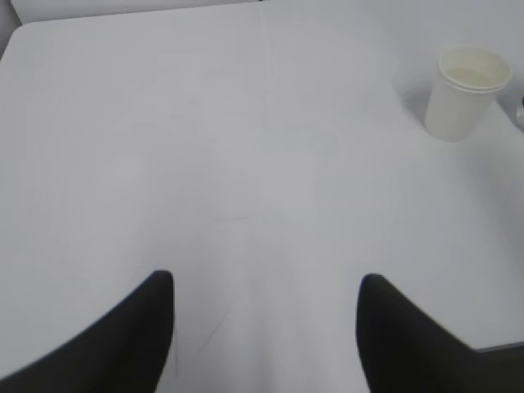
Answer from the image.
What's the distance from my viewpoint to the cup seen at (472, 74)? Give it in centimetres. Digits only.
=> 44.1
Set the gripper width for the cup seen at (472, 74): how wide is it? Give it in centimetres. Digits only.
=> 6.3
